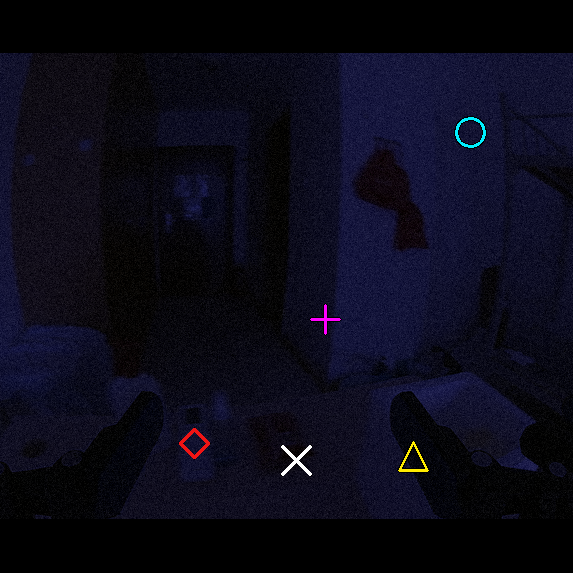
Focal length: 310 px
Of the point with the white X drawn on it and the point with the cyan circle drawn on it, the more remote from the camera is the point with the cyan circle drawn on it.
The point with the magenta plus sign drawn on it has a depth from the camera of 1.832 meters.
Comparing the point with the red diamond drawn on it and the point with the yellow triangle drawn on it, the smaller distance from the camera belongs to the point with the yellow triangle drawn on it.
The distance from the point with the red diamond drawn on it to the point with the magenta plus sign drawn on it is 1.467 meters.
